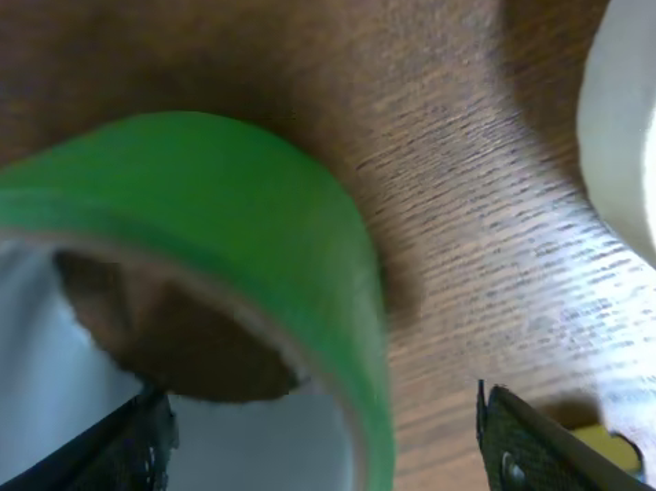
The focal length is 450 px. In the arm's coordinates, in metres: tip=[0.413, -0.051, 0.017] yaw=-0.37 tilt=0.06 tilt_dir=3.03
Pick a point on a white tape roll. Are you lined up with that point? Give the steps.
White tape roll: at (642, 150)
Going straight down, the gripper lands at: (334, 332)
Offset right in the picture: about 0.049 m
Offset up in the picture: about 0.056 m
Picture right, in the arm's axes = (cos(yaw), sin(yaw)) = (cos(-0.37), sin(-0.37)) = (0.932, -0.362)
Picture up, in the arm's axes = (-sin(yaw), cos(yaw)) = (0.362, 0.932)
Move = offset right * picture right + offset up * picture up = 0.049 * (0.932, -0.362) + 0.056 * (0.362, 0.932) = (0.066, 0.034) m
Goal = tip + move = (0.413, -0.051) + (0.066, 0.034) = (0.479, -0.017) m
Distance to move = sqrt(0.066^2 + 0.034^2) = 0.074 m
Lined up (within 0.02 m)? 0.074 >= 0.02, so no
